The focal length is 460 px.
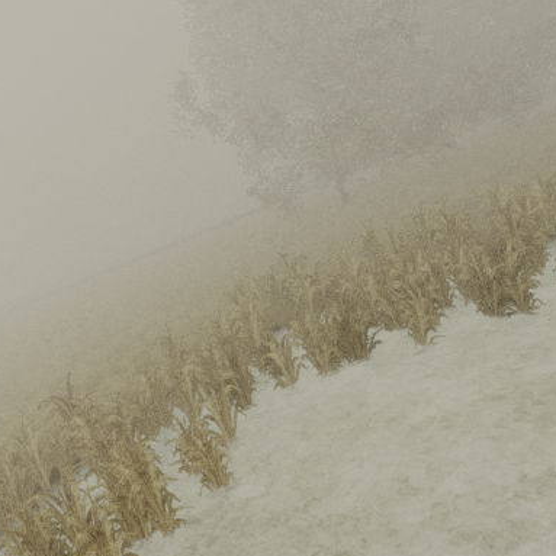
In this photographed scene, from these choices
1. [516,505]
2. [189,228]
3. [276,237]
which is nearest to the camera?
[516,505]

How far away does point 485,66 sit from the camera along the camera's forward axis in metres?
29.9

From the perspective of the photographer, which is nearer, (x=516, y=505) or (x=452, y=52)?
(x=516, y=505)

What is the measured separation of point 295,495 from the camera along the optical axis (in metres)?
7.65

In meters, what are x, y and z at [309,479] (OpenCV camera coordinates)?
(0.48, 3.37, 7.93)

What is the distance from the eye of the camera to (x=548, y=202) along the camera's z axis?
1332 cm

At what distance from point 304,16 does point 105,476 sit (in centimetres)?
2159

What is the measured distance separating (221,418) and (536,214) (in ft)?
30.2

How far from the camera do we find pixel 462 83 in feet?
88.3

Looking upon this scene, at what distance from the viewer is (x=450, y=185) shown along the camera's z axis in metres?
23.9

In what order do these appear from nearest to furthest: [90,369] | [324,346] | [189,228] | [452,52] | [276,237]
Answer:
[324,346], [90,369], [276,237], [452,52], [189,228]

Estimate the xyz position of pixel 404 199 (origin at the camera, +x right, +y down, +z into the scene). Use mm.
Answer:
(5991, -3843, 23909)

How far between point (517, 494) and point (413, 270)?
562cm

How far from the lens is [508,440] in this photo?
7558 millimetres

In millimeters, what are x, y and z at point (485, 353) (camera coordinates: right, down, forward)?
(4006, 1496, 9882)

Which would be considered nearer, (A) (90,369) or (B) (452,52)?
(A) (90,369)

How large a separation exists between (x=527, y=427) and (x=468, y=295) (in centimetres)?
420

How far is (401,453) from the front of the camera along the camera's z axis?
7.96m

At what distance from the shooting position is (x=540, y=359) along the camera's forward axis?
9196 millimetres

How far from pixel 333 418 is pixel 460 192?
44.5 feet

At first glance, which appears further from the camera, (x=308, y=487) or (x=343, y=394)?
(x=343, y=394)
